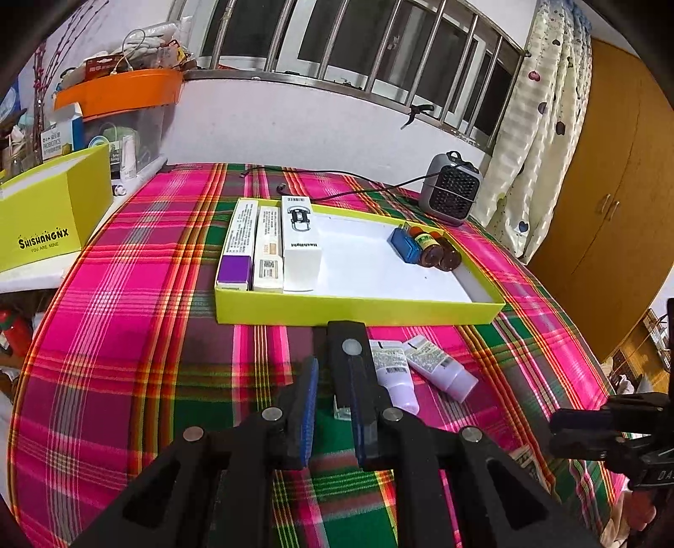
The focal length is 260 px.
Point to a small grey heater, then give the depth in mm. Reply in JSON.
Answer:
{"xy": [453, 190], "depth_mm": 441}

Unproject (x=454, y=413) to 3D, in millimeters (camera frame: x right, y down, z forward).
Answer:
(91, 89, 166)

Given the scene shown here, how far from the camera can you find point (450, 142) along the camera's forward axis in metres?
0.706

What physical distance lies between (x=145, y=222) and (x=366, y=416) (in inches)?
12.50

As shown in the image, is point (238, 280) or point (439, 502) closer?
point (439, 502)

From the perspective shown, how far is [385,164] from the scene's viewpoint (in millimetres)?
712

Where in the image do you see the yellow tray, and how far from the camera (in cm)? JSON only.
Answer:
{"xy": [358, 310], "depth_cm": 19.2}

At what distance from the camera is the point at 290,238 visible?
7.77 inches

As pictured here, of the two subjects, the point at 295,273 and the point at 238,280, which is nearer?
the point at 238,280

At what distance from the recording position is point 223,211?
0.294m

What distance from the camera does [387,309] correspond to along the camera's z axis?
198mm

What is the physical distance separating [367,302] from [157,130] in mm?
610

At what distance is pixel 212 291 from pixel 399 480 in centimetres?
19.3

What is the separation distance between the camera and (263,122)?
535mm

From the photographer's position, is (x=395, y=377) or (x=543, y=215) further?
(x=543, y=215)

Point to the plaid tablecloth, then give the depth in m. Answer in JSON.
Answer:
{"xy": [127, 337], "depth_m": 0.142}

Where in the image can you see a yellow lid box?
(46, 211)

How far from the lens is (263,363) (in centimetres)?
16.4

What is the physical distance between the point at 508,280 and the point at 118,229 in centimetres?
58.0

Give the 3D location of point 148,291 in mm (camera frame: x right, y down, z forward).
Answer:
(-157, -4, 178)

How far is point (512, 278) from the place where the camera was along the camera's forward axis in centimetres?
38.3
